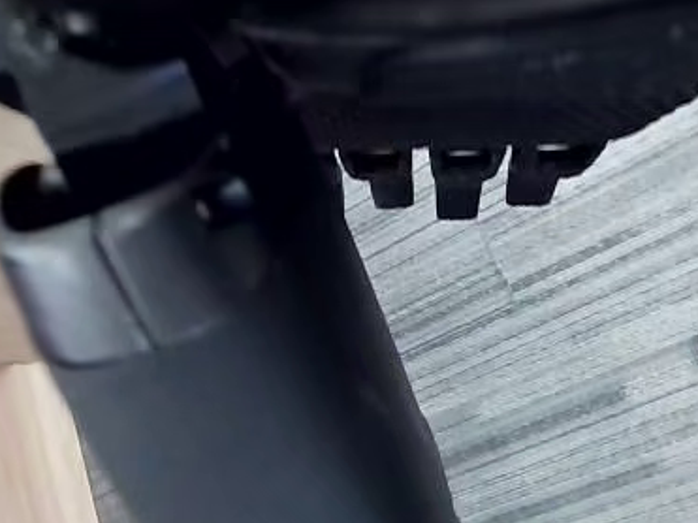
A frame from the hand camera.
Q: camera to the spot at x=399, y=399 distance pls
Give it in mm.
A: Approximately 65 mm.
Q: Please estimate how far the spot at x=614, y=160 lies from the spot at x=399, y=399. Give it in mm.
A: Approximately 585 mm.
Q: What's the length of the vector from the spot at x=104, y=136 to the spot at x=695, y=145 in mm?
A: Approximately 620 mm.
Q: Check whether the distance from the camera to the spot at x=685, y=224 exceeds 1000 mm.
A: No.
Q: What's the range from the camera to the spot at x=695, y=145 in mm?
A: Approximately 548 mm.
